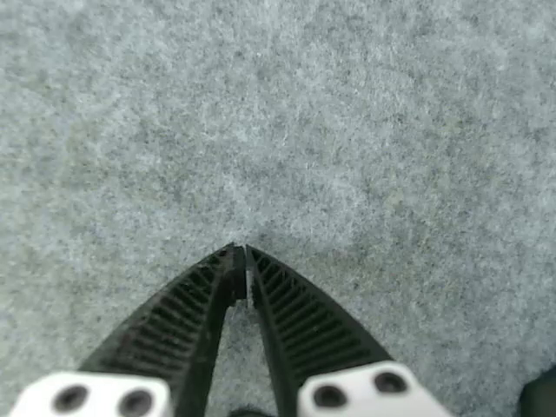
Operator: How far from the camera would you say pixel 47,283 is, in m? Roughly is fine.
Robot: around 0.13 metres
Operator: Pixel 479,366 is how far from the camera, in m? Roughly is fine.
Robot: around 0.15 metres
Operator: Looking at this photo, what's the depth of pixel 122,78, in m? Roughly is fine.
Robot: around 0.14 metres
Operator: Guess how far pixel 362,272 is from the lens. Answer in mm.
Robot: around 146 millimetres
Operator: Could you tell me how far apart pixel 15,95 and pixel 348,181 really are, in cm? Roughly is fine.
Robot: around 12 centimetres
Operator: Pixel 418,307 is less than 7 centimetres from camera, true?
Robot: nope
